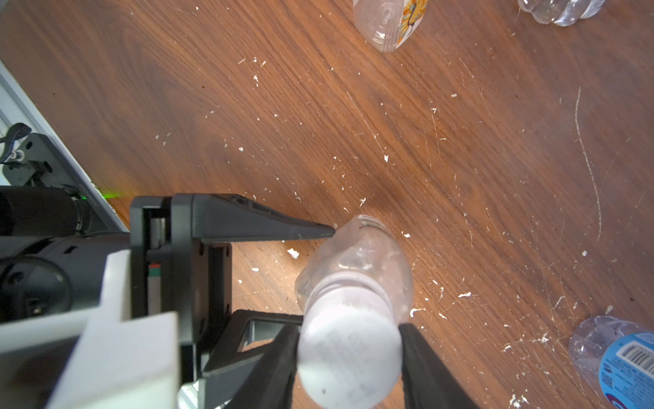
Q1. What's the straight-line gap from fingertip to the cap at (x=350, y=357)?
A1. 0.017 m

